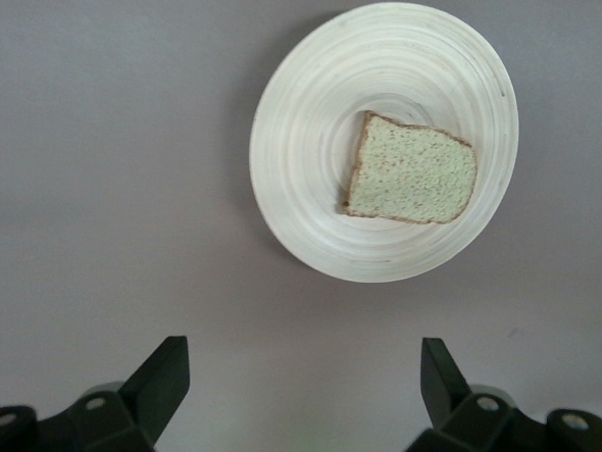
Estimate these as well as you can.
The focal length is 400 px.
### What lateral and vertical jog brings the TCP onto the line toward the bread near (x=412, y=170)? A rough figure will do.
Right 0.10 metres, up 0.08 metres.

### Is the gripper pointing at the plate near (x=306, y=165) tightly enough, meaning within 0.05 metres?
No.

